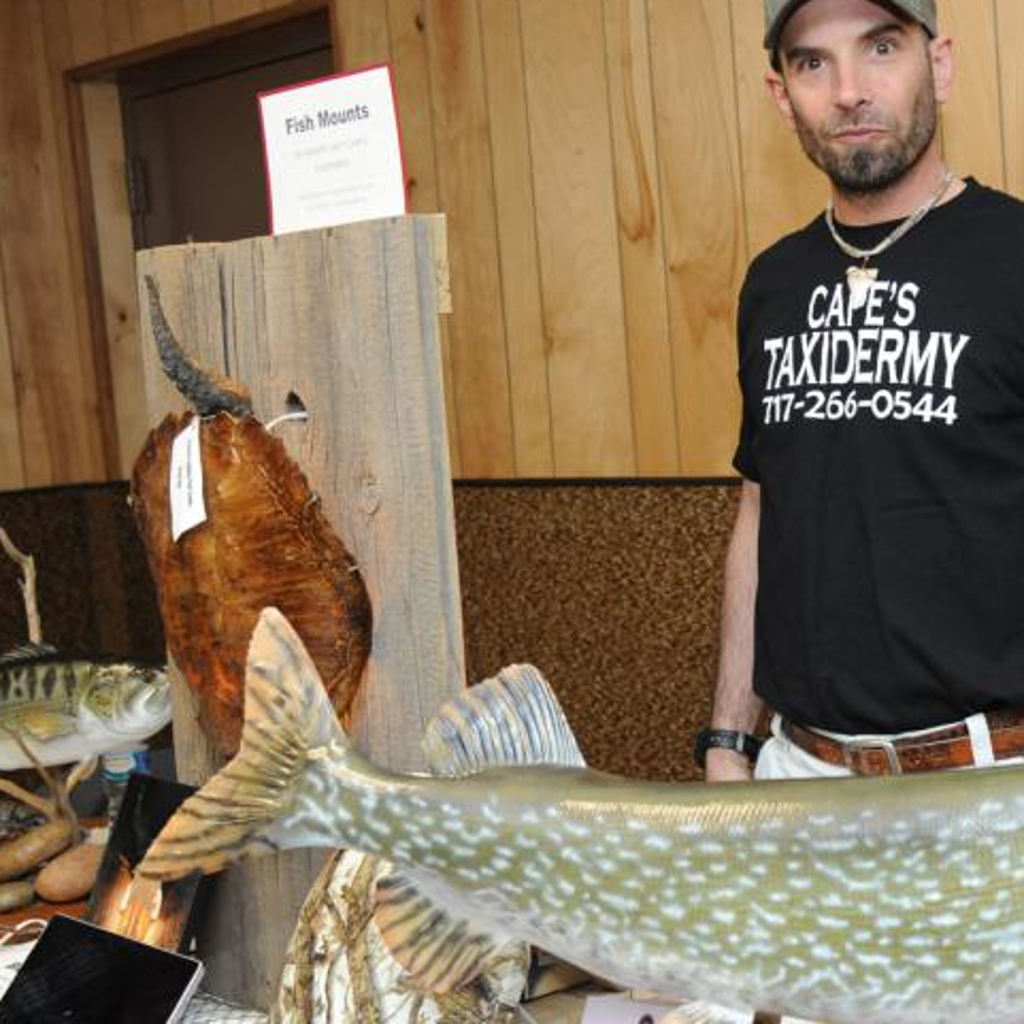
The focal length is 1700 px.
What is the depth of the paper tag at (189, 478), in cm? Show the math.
Endpoints: (197, 415), (176, 541)
Actual span ~ 12.8 cm
Span in the image = sqrt((197 - 176)**2 + (541 - 415)**2) = 128 px
Distance from the camera = focal length * actual span / span in the image = 1700 * 12.8 / 128 = 170.0 cm
